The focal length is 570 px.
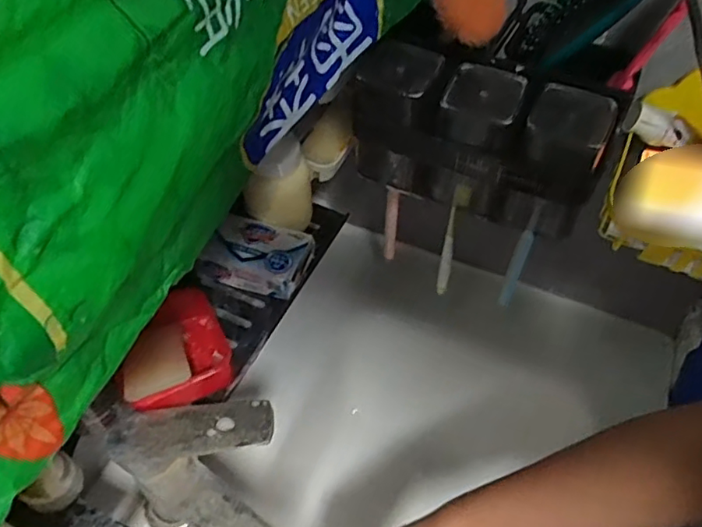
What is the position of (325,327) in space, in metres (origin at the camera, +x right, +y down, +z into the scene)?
(-0.031, 0.077, 0.696)

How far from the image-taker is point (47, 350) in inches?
7.39

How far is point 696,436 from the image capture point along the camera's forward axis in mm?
382

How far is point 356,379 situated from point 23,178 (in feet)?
1.85

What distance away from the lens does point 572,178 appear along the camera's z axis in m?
0.45

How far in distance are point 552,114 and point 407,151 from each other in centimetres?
12.4

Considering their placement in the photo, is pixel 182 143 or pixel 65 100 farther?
pixel 182 143

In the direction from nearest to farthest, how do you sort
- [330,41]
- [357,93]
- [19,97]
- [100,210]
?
[19,97], [100,210], [330,41], [357,93]

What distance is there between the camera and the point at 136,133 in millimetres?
205

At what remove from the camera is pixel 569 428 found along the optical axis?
0.66 metres

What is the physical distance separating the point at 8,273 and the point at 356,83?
353 mm

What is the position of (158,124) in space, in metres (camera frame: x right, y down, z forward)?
(-0.071, -0.051, 0.214)

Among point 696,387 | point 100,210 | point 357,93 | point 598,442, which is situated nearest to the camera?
point 100,210

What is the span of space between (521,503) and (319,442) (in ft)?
1.04

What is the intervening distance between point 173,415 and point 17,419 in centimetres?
23.9

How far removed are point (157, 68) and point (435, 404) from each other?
57.0cm

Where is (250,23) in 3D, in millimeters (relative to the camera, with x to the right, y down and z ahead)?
(-43, -103, 248)

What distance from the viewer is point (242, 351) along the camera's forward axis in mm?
488

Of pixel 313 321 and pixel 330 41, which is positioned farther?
pixel 313 321

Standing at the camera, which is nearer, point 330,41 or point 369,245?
point 330,41

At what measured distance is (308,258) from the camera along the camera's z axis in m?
0.53

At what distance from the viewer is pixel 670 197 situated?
47.8cm

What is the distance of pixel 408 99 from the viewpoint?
458 millimetres
